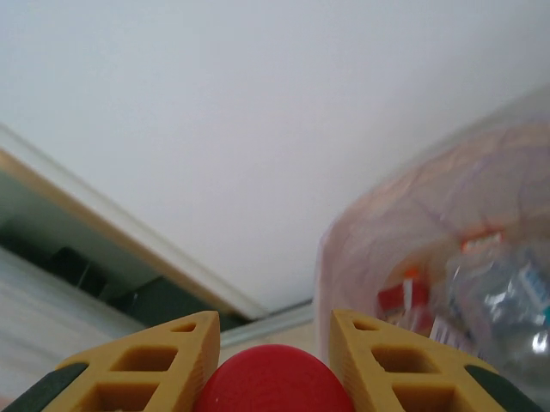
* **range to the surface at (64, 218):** 308 cm
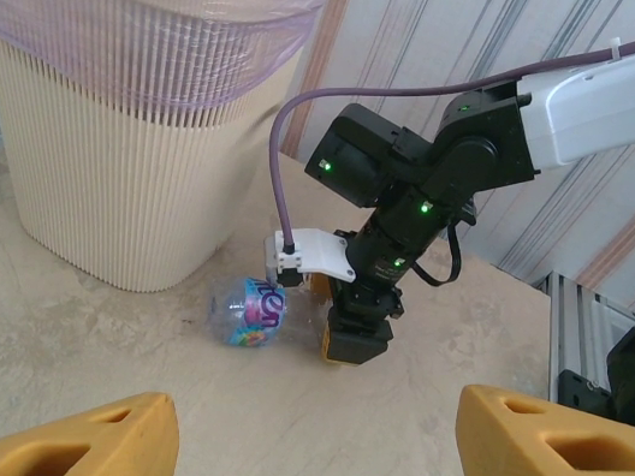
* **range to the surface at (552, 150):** 31 cm
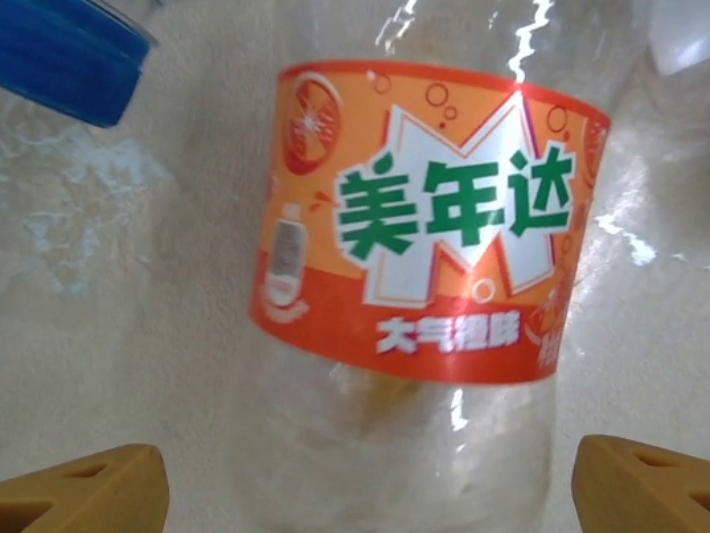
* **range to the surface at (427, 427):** 13 cm
